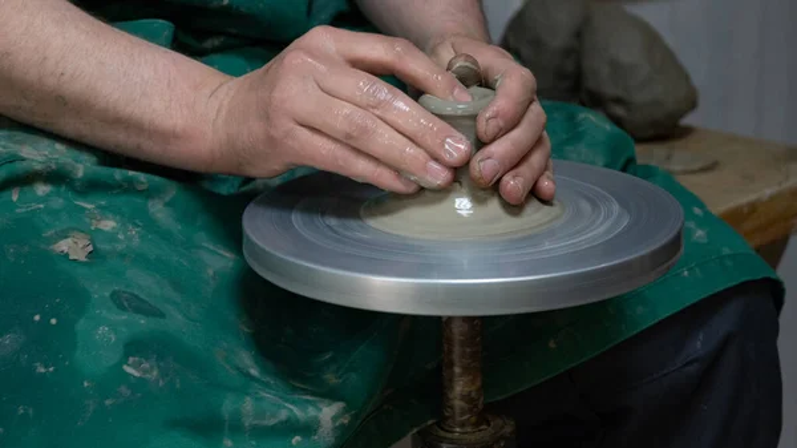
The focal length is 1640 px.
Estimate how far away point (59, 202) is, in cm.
124.1
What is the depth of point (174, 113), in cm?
126.3
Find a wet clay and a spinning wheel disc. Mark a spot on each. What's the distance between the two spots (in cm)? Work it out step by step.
Wet clay: pixel (461, 196), depth ~ 118.0 cm
Spinning wheel disc: pixel (466, 273), depth ~ 107.3 cm
Offset across the image ~ 5.2 cm
Depth offset = 118.0 - 107.3 = 10.7 cm
Straight-line distance = sqrt(offset across the image**2 + depth offset**2) = sqrt(5.2**2 + 10.7**2) = 11.9 cm
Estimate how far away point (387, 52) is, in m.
1.19
